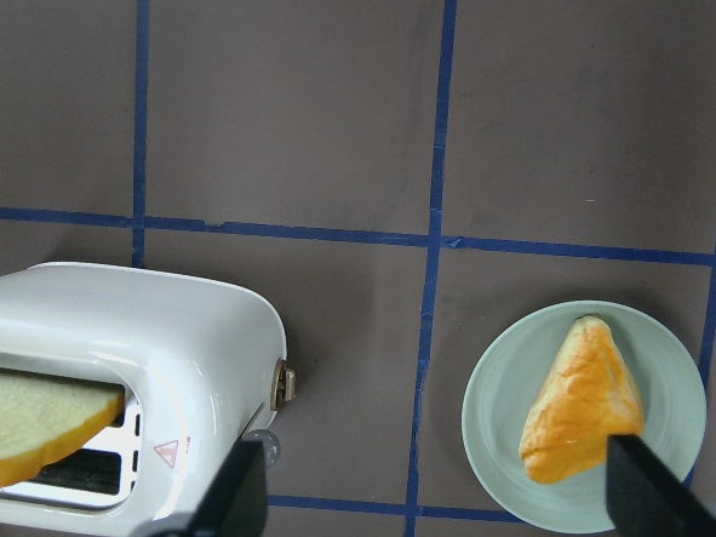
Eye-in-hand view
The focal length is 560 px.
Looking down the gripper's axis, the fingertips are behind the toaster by 171 mm.
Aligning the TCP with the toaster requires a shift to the left.
